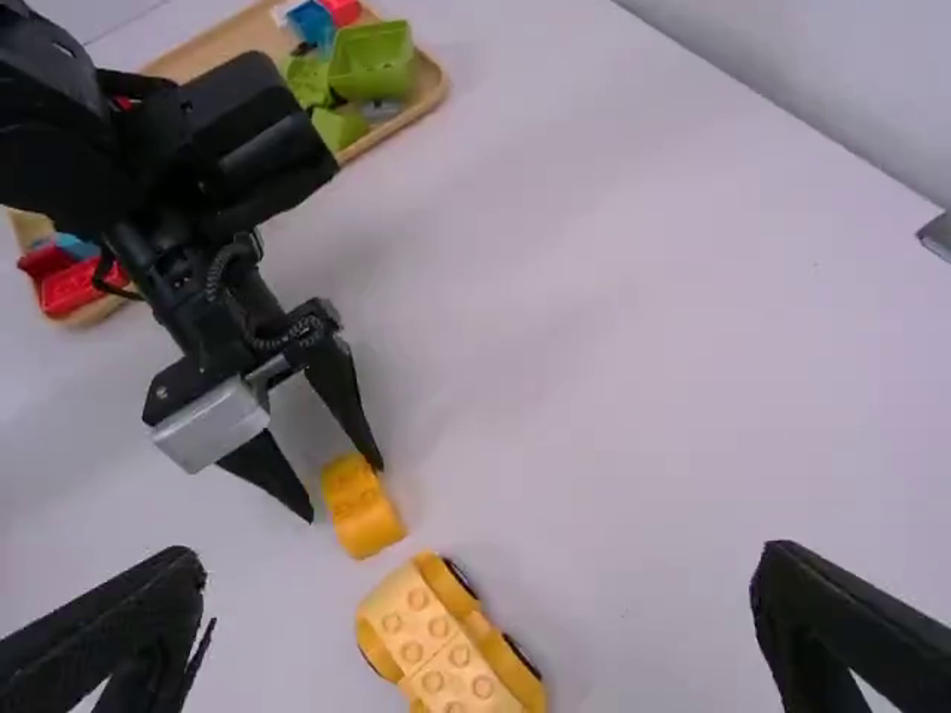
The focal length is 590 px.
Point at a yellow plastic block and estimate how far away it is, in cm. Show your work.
Position in the image: (364, 519)
Edge pixels: (335, 460), (380, 550)
Size in the image = √((380 - 335)² + (550 - 460)²) = 101 px
Physical size ≈ 5.7 cm
Distance from the camera = focal length × physical size / size in the image = 590 × 5.7 / 101 = 33.3 cm
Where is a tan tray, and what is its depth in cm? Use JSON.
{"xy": [248, 30], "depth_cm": 59.2}
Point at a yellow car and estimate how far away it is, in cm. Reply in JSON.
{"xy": [427, 637], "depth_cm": 26.7}
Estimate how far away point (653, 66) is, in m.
0.474
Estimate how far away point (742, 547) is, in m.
0.298
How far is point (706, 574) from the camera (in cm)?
29.5
